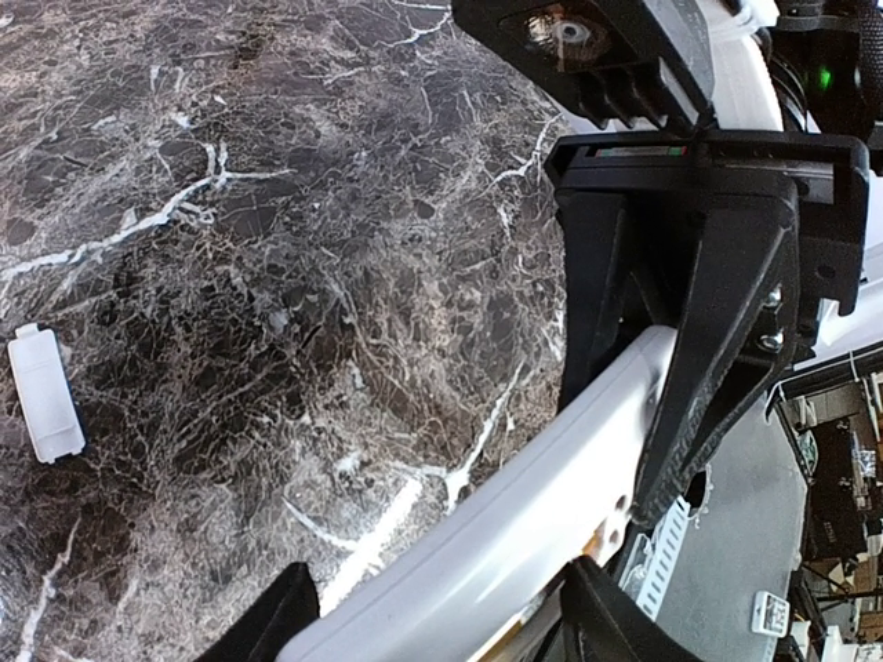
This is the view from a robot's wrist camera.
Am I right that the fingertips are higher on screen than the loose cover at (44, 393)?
no
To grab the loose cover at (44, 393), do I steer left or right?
left
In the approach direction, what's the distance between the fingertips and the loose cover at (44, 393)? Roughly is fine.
3 in
